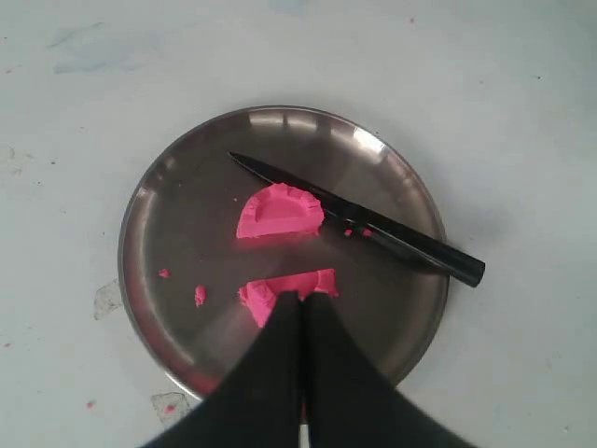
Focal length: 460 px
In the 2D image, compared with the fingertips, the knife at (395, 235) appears higher.
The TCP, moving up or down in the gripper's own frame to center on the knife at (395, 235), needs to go 8.6 cm down.
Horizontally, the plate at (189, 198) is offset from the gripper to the left.
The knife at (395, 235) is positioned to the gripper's right.
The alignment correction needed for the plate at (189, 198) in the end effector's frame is 9.2 cm left and 5.9 cm down.
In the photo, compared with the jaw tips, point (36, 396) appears lower.
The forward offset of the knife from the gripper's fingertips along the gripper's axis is 24.4 cm.
